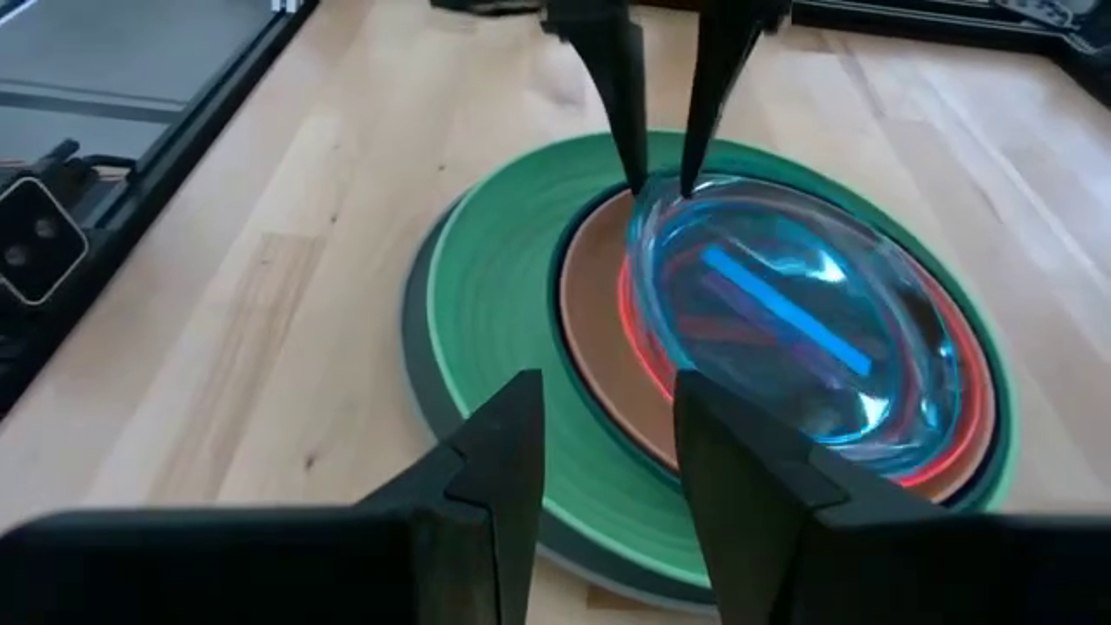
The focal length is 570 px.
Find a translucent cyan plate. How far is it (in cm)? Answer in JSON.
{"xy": [785, 304], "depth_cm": 25.1}
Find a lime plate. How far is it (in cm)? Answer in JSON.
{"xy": [479, 323], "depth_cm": 24.1}
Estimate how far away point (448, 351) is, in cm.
22.7
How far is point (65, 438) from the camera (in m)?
0.223
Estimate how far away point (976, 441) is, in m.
0.209
